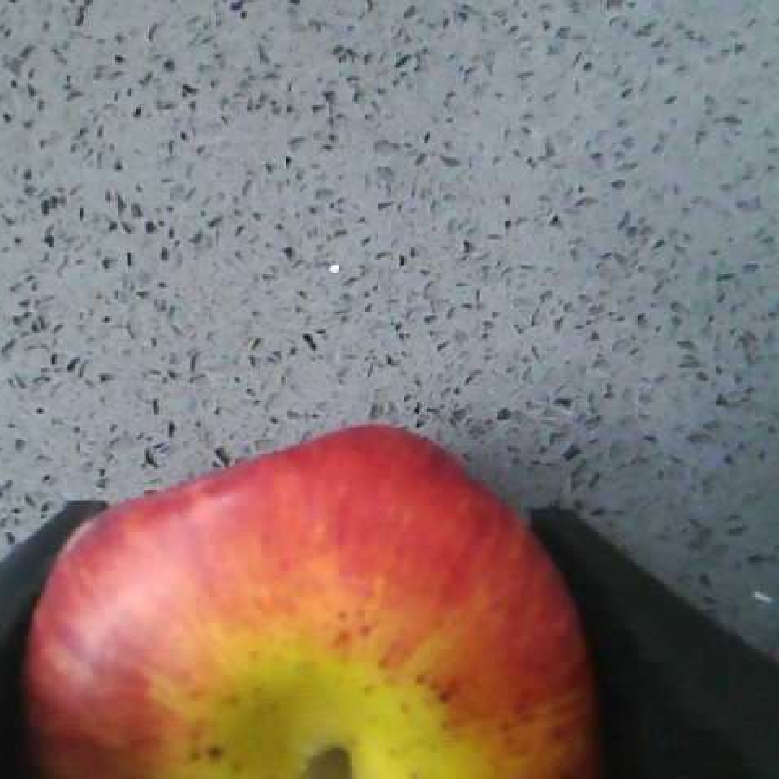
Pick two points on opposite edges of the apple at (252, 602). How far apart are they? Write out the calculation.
Actual span ≈ 5.6 cm
Opposite edges: (39, 602), (570, 602)
Apparent span = 570 − 39 = 531 px
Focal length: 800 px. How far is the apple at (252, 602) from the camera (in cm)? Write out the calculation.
Depth = focal length × actual span ÷ apparent span = 800 × 5.6 ÷ 531 = 8.4 cm
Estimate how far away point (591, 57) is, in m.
0.151
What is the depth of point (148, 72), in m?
0.150
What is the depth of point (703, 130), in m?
0.149
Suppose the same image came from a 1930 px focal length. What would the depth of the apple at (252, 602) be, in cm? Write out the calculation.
Depth = focal length × actual span ÷ apparent span = 1930 × 5.6 ÷ 531 = 20.4 cm
